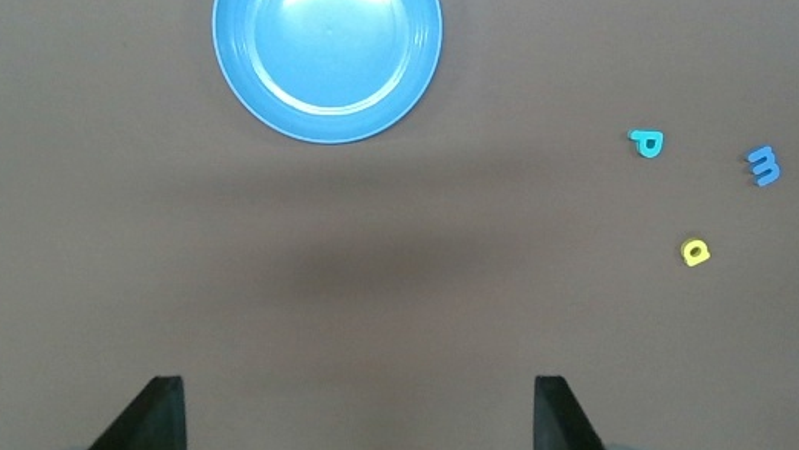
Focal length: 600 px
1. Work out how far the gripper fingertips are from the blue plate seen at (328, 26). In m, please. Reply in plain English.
Measured at the fingertips, my distance to the blue plate seen at (328, 26) is 0.414m.
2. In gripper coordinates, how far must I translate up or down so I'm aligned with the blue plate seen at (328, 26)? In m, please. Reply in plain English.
The up/down move of the end effector in its own frame that lines it up with the blue plate seen at (328, 26) is 0.152m up.
